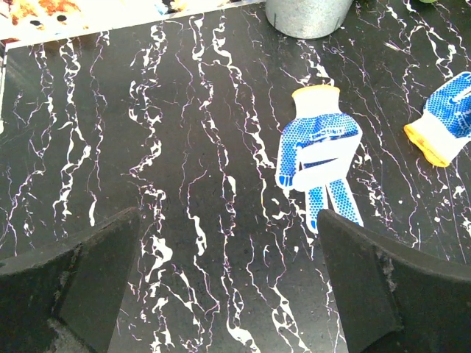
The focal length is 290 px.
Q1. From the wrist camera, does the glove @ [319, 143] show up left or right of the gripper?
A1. Easy: right.

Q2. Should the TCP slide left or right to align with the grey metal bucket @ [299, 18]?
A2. Going by the photo, right.

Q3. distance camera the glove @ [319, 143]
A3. Its depth is about 39.9cm.

